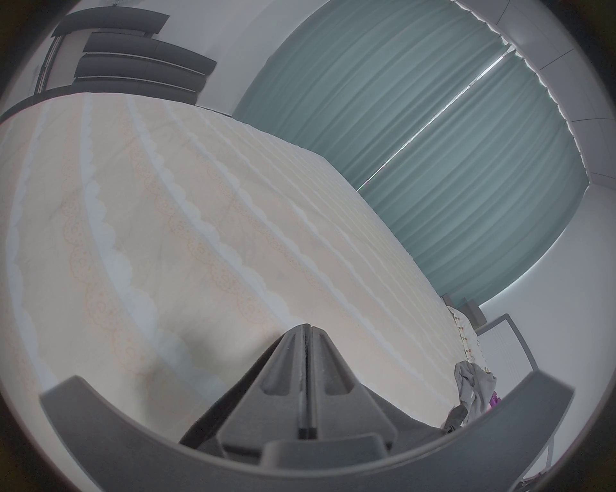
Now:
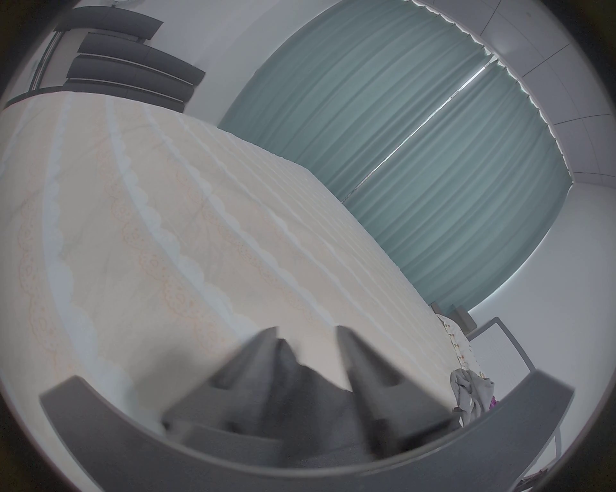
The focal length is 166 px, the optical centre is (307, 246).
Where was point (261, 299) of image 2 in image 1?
[287, 280]
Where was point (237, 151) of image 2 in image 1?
[256, 143]
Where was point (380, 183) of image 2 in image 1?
[396, 171]
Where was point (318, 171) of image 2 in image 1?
[334, 159]
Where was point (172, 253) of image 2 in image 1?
[214, 242]
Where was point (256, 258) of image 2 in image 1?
[282, 245]
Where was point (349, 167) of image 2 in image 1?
[365, 154]
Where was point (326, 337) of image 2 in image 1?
[342, 316]
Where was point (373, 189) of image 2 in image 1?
[389, 177]
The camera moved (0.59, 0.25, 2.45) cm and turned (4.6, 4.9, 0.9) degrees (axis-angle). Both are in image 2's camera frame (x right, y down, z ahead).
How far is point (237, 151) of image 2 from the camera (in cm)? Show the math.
In image 1: (256, 143)
Lens distortion: too large to triangulate
Depth ≈ 34.2 cm
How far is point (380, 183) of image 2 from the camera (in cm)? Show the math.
In image 1: (396, 171)
Lens distortion: too large to triangulate
Depth ≈ 122.8 cm
